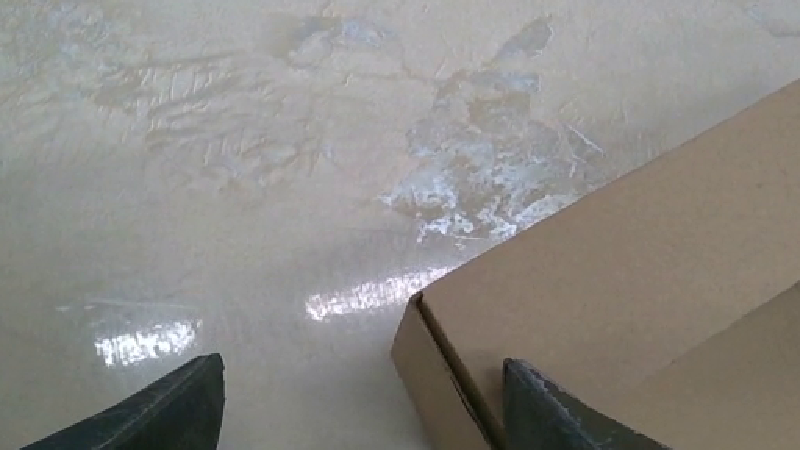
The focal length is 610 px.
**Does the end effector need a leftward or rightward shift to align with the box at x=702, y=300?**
Right

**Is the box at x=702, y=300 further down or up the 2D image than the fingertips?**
Up

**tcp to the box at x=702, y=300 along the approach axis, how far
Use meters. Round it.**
Around 0.02m

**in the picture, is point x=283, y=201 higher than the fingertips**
Yes

